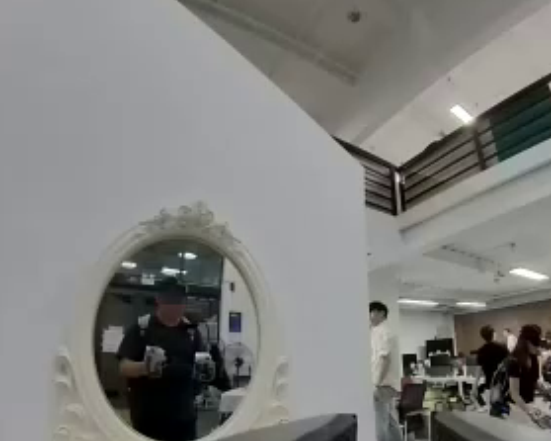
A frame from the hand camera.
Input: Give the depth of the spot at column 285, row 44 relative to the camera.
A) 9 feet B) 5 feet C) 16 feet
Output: C)
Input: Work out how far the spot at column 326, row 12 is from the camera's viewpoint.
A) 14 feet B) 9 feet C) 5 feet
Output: A)
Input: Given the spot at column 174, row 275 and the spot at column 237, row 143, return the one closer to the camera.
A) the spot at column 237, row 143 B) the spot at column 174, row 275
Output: B)
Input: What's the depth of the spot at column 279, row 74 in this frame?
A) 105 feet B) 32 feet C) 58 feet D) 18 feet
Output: D)
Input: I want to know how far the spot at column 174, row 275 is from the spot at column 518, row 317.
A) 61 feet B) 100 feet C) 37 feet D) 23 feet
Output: D)
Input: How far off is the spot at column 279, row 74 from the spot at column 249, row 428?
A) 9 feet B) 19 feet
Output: B)
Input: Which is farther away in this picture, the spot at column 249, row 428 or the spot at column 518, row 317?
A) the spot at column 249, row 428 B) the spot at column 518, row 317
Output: B)
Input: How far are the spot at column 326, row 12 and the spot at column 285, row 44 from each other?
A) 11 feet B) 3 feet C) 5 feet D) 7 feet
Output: B)
